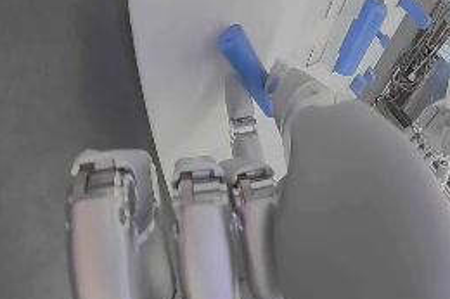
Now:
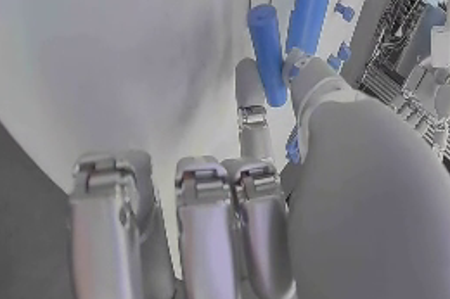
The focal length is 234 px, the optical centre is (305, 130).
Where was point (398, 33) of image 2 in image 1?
[411, 77]
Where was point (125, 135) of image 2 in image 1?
[212, 67]
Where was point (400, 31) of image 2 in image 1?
[413, 75]
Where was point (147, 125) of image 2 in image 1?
[230, 67]
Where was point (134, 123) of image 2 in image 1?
[222, 60]
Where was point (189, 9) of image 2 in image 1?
out of view
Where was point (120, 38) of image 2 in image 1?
out of view
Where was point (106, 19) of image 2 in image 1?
out of view
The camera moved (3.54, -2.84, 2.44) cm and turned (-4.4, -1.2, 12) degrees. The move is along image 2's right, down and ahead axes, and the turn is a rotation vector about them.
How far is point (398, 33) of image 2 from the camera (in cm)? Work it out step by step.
Same point in image 1: (411, 77)
Lens distortion: too large to triangulate
Depth ~ 83.4 cm
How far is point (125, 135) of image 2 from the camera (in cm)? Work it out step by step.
Same point in image 1: (212, 67)
Lens distortion: too large to triangulate
Depth ~ 9.8 cm
